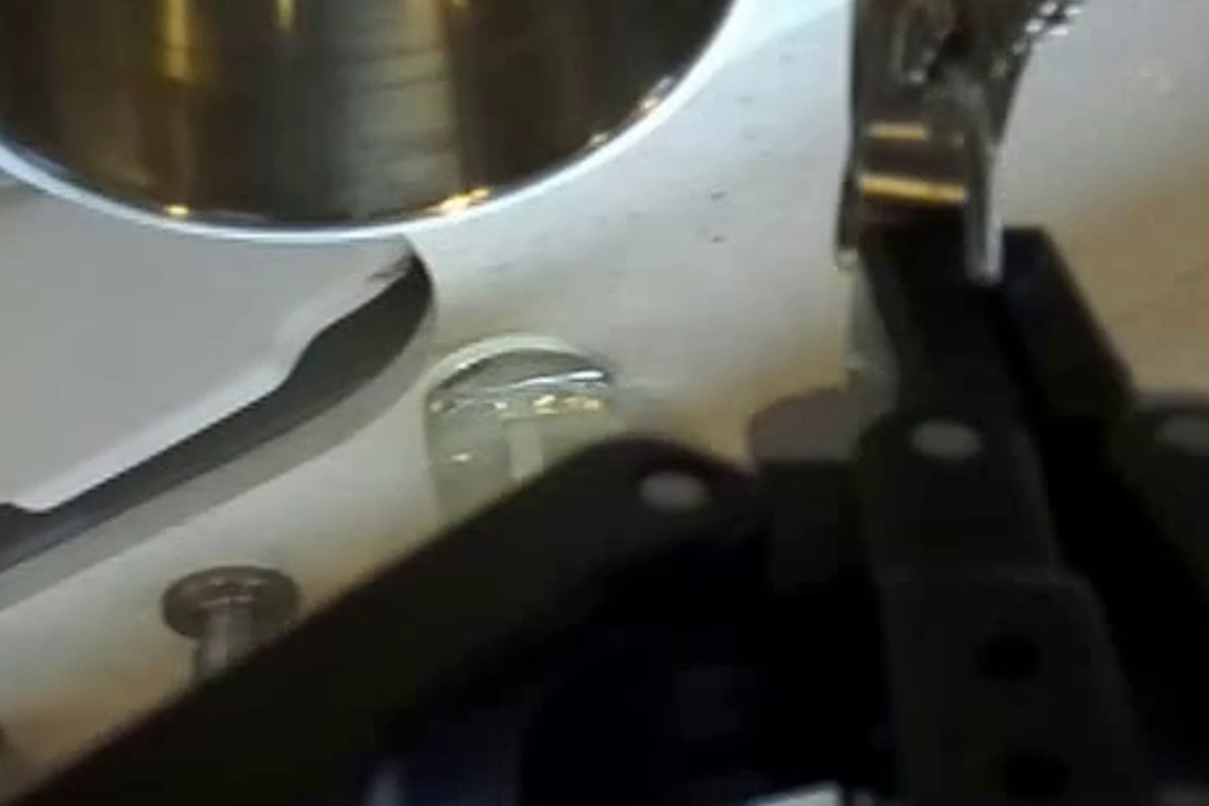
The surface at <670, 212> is 0.0 centimeters above the counter.
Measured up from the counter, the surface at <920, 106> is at 26.0 centimeters.
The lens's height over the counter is 35.9 centimeters.
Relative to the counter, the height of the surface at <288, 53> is 6.1 centimeters.
